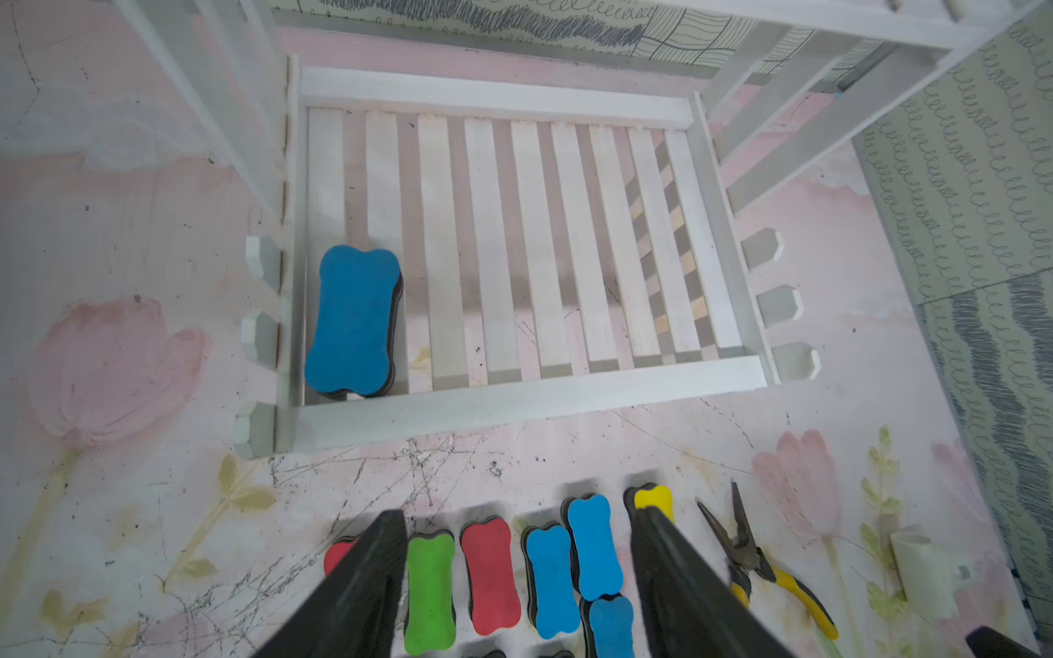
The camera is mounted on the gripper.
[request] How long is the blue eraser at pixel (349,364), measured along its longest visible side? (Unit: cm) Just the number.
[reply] 6.8
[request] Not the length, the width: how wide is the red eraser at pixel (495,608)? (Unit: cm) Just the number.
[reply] 3.4
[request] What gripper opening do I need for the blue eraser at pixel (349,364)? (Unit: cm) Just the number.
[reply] 3.6
